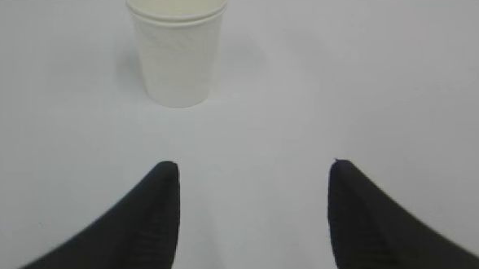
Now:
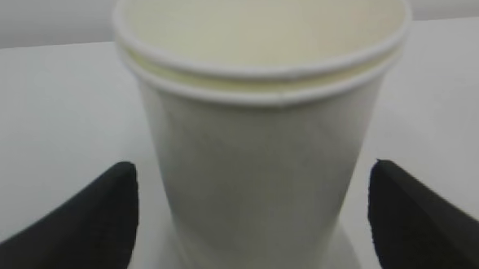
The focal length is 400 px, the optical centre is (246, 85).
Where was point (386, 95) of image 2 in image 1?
[252, 32]
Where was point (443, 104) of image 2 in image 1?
[278, 37]
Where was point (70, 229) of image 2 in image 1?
on the gripper
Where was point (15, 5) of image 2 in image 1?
out of view
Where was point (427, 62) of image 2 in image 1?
[281, 15]
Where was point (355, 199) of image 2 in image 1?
[222, 73]
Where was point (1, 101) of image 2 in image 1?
[44, 28]
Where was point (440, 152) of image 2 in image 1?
[266, 57]
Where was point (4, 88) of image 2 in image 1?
[43, 21]
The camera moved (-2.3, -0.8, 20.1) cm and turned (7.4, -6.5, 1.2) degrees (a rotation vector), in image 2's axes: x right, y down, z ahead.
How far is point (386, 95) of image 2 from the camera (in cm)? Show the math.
Match in image 1: (252, 32)
Lens distortion: small
Corrected for the turn = (252, 32) rotated by (-7.4, 6.5, -1.2) degrees = (297, 83)
Parallax in x = 297 - 386 = -89 px
Pixels from centre = 297 - 246 = 51 px
Depth = (focal length × move right - pixels from centre × move ahead) / parallax = (400 × (-2.3) - 51 × 20.1) / (-89) = (-920 - 1025.1) / (-89) = -1945.1 / (-89) = 21.9 cm
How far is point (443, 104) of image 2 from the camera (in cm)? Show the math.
Match in image 1: (278, 37)
Lens distortion: small
Corrected for the turn = (278, 37) rotated by (-7.4, 6.5, -1.2) degrees = (323, 87)
Parallax in x = 323 - 443 = -120 px
Pixels from centre = 323 - 246 = 77 px
Depth = (focal length × move right - pixels from centre × move ahead) / parallax = (400 × (-2.3) - 77 × 20.1) / (-120) = (-920 - 1547.7) / (-120) = -2467.7 / (-120) = 20.6 cm
